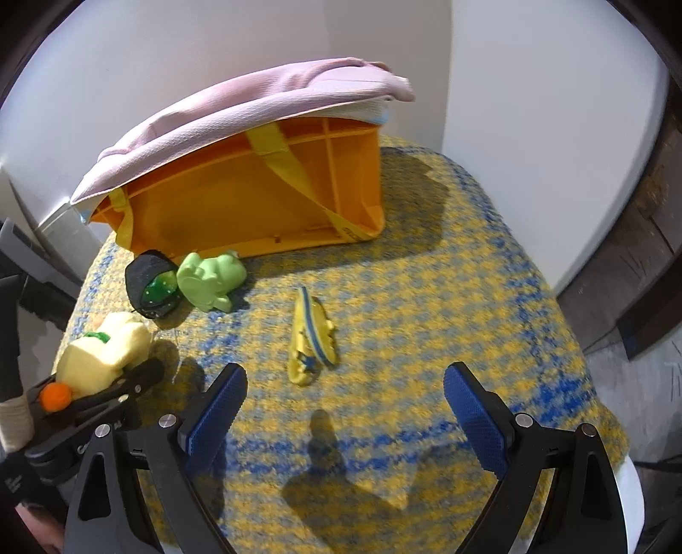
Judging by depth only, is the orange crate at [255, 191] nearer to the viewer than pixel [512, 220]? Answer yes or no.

yes

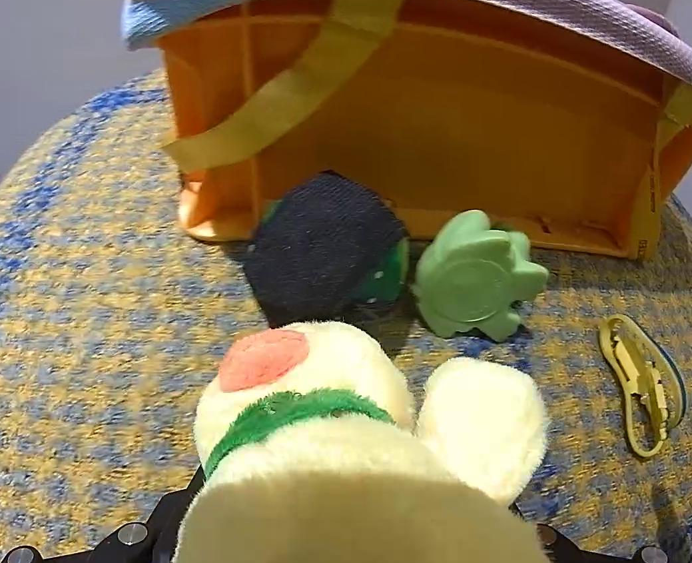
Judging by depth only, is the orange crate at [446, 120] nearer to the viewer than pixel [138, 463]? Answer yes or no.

no

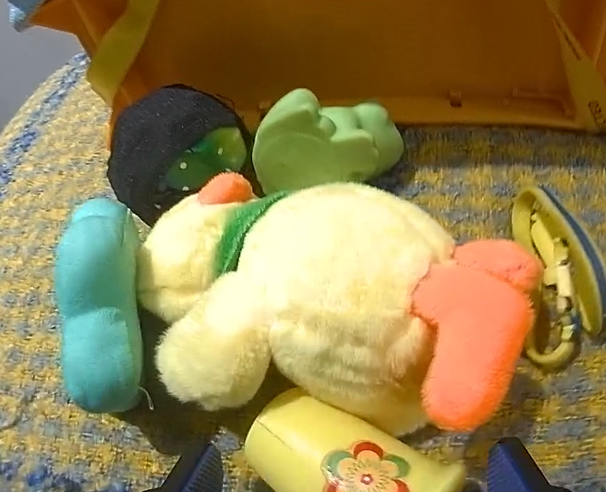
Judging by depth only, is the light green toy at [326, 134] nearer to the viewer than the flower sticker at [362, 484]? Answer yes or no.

no

